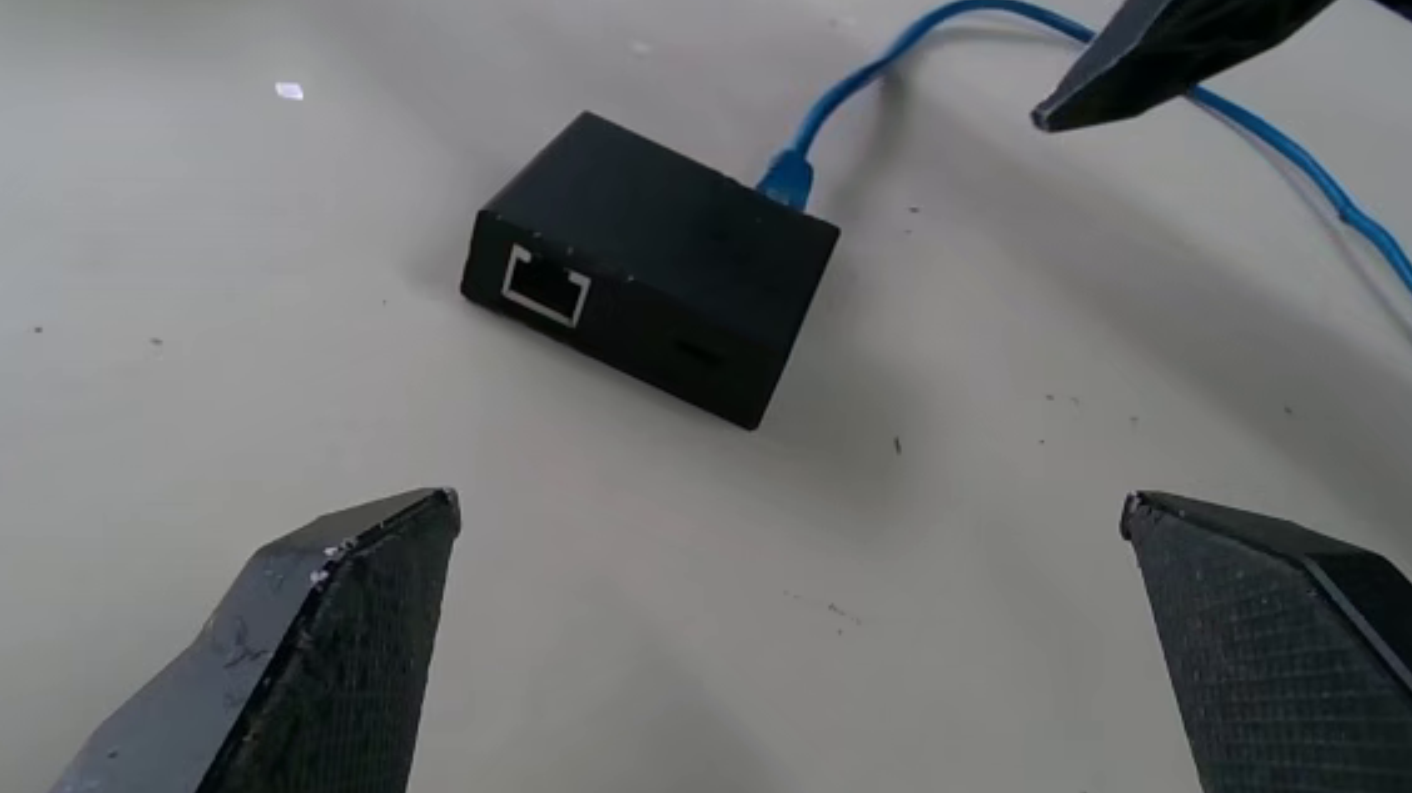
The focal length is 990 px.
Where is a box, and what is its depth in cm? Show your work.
Position in the image: (654, 266)
Endpoints: (499, 192), (796, 331)
Size in the image = √((796 - 499)² + (331 - 192)²) = 328 px
Actual size ≈ 5.5 cm
Depth = focal length · actual size / size in the image = 990 · 5.5 / 328 = 16.6 cm
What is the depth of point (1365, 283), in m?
0.290
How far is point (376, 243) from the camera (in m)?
0.170
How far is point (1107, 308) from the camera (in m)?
0.236
